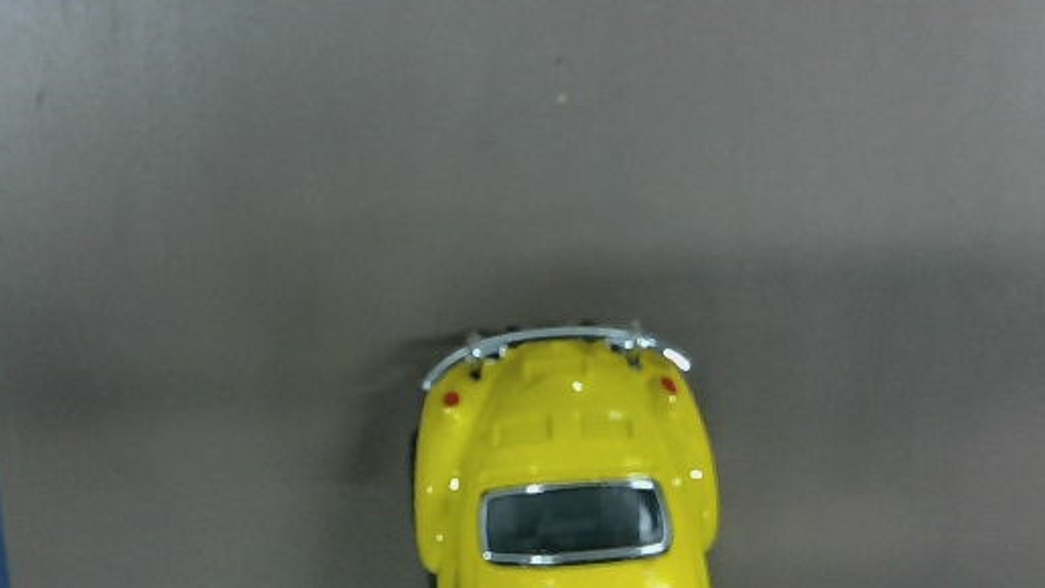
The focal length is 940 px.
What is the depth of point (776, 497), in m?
0.16
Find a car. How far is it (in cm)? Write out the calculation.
Position in the image: (567, 572)
Endpoints: (435, 586), (710, 579)
Apparent span = √((710 - 435)² + (586 - 579)²) = 275 px
Physical span ≈ 4.0 cm
Distance = focal length · physical span / apparent span = 940 · 4.0 / 275 = 13.7 cm
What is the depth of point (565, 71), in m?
0.15
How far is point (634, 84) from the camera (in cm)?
14.7
